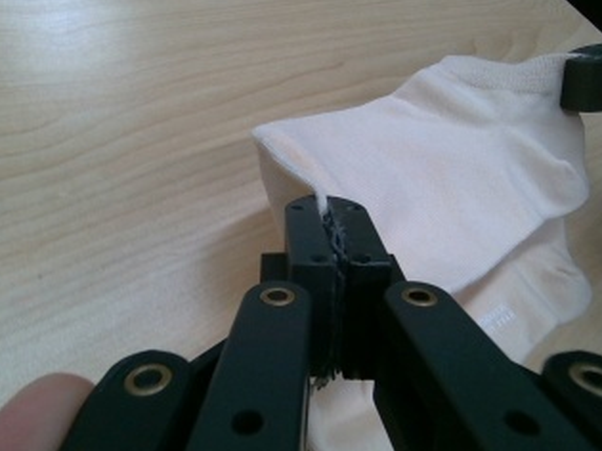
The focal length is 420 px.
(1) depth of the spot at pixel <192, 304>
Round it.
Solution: 6 in.
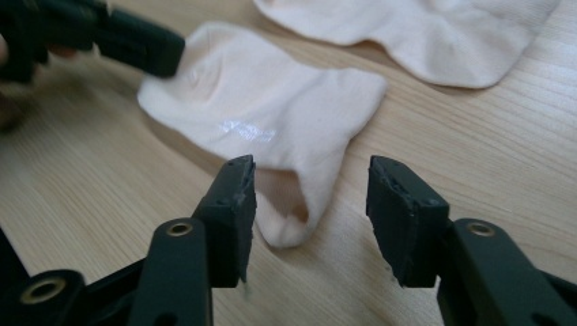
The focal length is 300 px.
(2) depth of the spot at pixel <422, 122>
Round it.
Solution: 6 in.
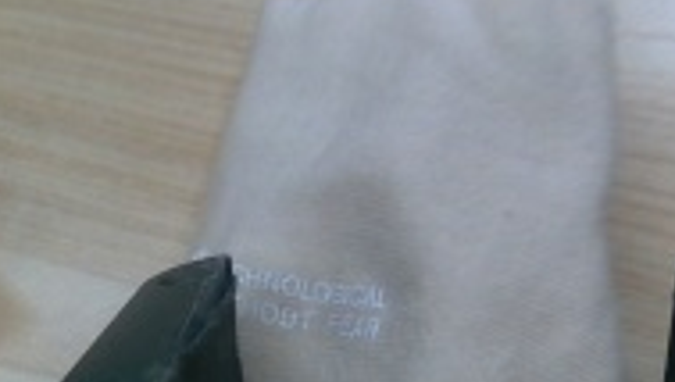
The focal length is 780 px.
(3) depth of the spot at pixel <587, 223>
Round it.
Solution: 4 in.
